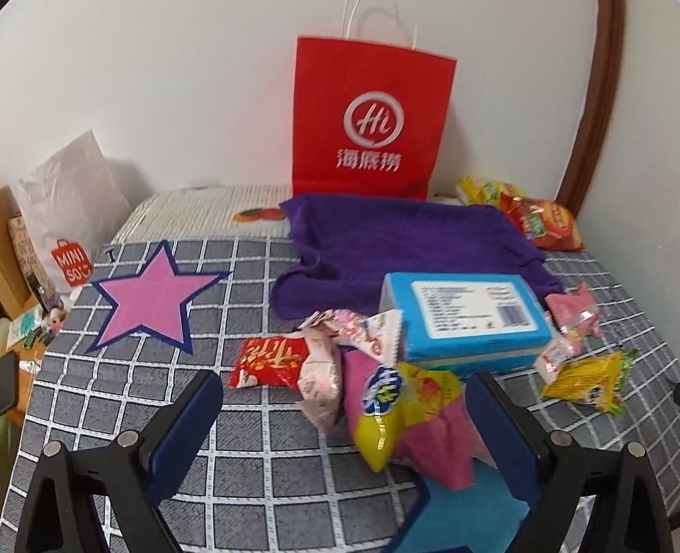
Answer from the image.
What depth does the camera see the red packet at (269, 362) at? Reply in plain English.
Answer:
The camera is 22.7 centimeters from the red packet at (269, 362).
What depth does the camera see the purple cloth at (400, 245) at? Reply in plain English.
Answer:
The camera is 42.3 centimeters from the purple cloth at (400, 245).
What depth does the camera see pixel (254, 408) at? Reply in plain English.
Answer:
The camera is 22.3 centimeters from pixel (254, 408).
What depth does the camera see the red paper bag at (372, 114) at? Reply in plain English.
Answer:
The camera is 39.6 centimeters from the red paper bag at (372, 114).
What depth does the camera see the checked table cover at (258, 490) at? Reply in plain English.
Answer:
The camera is 16.9 centimeters from the checked table cover at (258, 490).
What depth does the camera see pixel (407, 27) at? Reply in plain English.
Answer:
The camera is 40.3 centimeters from pixel (407, 27).
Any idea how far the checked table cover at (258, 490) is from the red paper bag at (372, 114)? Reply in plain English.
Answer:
It comes to 45.2 centimeters.
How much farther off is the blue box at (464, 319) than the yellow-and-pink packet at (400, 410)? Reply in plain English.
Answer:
It's 6.0 centimeters deeper.
